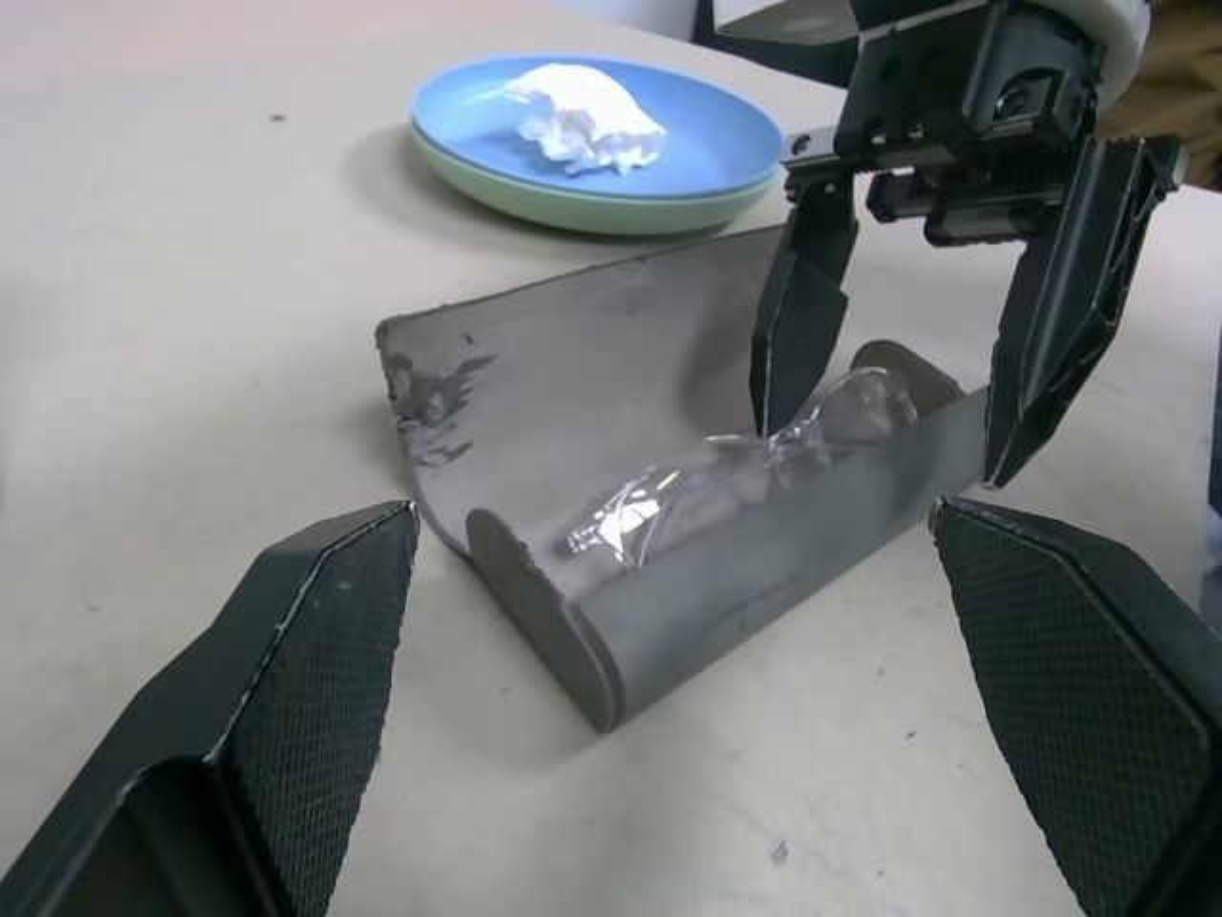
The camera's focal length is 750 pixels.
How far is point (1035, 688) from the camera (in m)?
0.078
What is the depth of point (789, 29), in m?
0.189
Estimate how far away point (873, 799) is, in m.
0.147
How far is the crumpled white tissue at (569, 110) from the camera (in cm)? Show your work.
True span ≈ 6.7 cm
Opposite edges: (529, 71), (631, 169)
Span in the image = √((631 - 529)² + (169 - 71)²) = 141 px
Depth = focal length · true span / span in the image = 750 · 6.7 / 141 = 35.6 cm
